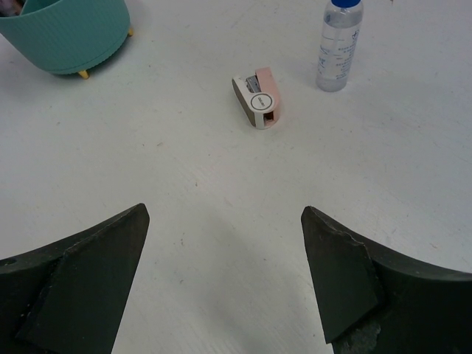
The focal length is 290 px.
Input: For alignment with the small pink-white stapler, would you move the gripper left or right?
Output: right
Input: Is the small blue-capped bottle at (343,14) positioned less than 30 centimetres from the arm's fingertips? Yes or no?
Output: Yes.
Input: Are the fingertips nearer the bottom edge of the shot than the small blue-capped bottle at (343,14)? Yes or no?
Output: Yes.
